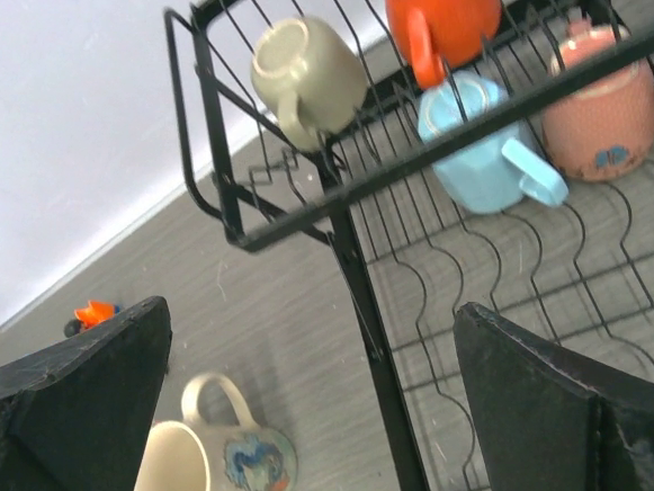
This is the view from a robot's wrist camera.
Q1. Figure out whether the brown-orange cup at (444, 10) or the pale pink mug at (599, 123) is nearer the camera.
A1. the brown-orange cup

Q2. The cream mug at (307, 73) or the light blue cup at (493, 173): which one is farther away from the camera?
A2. the light blue cup

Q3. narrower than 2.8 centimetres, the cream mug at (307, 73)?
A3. no

